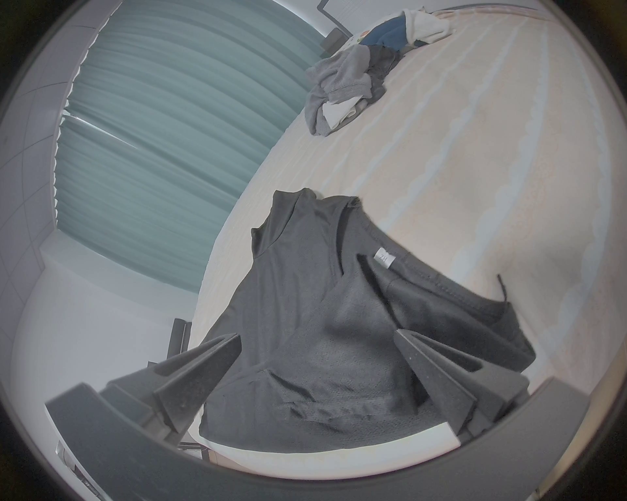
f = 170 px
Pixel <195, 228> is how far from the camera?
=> I'd estimate 162.0 cm.
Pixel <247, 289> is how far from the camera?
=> I'd estimate 33.0 cm.
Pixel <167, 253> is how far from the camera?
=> I'd estimate 168.8 cm.
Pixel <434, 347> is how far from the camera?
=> I'd estimate 6.1 cm.
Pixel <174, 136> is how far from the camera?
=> I'd estimate 101.4 cm.
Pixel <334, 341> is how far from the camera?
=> I'd estimate 13.4 cm.
